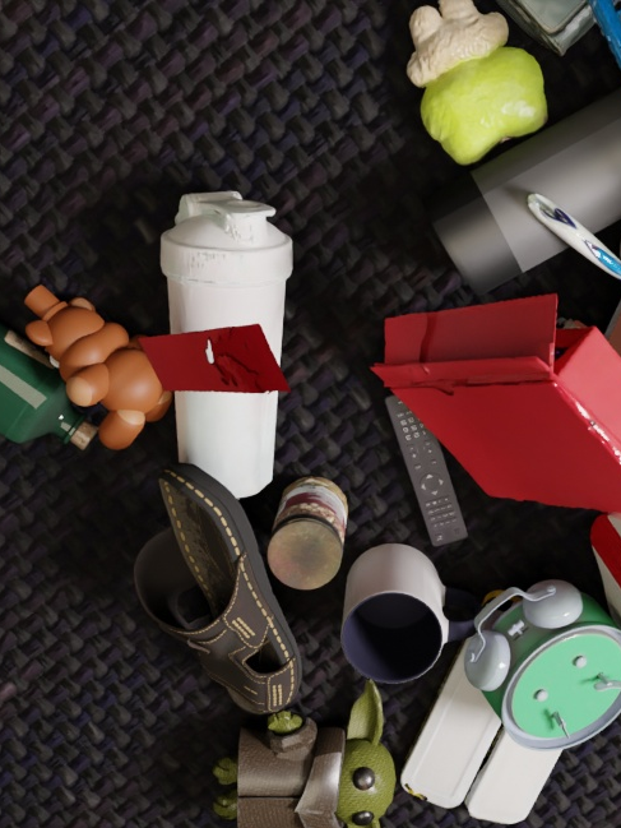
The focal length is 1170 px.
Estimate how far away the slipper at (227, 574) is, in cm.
89.9
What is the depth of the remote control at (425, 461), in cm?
94.5
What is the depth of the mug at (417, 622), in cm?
94.1
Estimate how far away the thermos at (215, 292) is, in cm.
87.4
